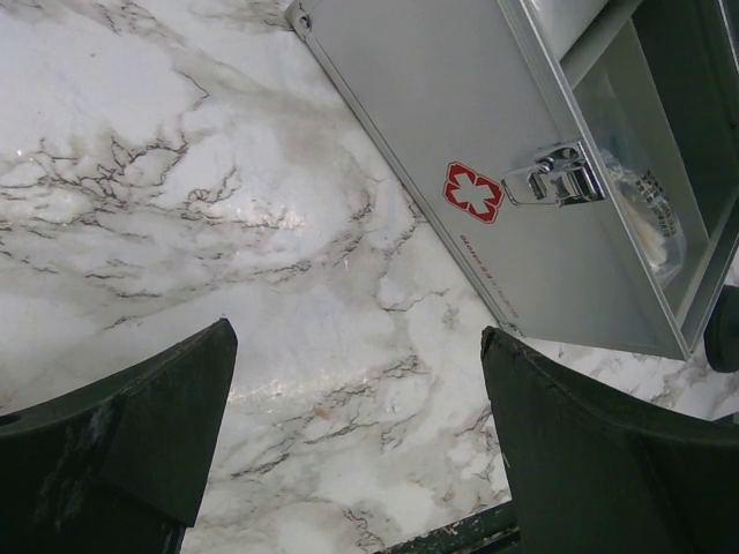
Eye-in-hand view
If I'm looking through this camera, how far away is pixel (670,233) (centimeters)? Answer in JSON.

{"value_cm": 27.6}

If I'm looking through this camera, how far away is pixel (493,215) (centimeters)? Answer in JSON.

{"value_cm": 24.4}

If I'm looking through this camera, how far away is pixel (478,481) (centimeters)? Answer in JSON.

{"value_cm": 32.0}

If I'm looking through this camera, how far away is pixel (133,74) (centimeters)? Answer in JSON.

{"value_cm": 19.3}

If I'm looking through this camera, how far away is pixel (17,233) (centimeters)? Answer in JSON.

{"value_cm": 17.2}

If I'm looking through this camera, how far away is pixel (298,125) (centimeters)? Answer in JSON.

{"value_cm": 23.6}

